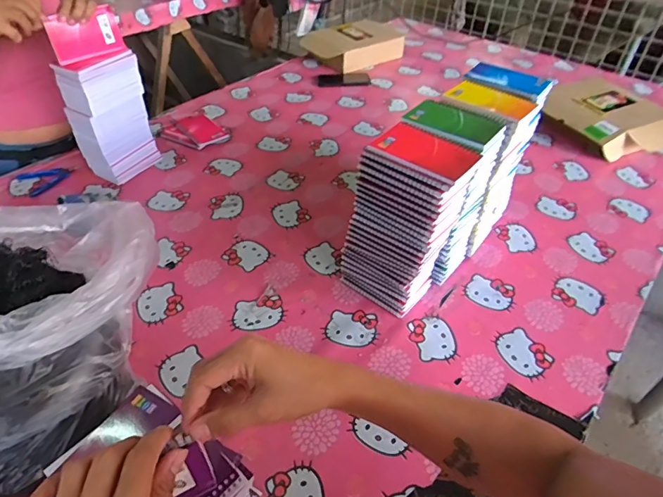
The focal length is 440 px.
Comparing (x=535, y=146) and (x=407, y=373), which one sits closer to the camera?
(x=407, y=373)

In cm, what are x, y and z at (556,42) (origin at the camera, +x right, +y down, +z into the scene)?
(88.0, -80.5, 173.6)

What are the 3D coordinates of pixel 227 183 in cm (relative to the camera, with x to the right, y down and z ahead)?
(-24.4, -15.3, 104.2)

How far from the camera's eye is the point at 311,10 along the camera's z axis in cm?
223.9

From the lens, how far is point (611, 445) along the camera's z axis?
63.97 inches

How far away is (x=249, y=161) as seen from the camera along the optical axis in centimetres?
111.7

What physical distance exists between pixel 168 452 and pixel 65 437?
30.9cm

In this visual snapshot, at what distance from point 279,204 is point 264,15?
1898 millimetres

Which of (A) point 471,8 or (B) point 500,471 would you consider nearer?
(B) point 500,471

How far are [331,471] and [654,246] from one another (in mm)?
863

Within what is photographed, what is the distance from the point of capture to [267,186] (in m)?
1.036

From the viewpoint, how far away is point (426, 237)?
62.5cm

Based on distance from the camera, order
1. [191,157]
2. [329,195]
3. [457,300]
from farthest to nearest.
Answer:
[191,157] > [329,195] > [457,300]

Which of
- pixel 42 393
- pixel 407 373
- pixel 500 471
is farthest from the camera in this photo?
pixel 407 373

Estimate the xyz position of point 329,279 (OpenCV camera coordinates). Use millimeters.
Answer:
(-5, 58, 820)

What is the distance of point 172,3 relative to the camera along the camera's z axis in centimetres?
224.1

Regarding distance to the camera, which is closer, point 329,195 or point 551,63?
point 329,195

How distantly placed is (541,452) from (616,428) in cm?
163.8

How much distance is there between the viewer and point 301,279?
82.0 centimetres

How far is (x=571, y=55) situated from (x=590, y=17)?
13.5 centimetres

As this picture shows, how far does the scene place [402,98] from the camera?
54.98 inches

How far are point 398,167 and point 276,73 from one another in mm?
1084

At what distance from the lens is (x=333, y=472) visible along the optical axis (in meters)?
0.576
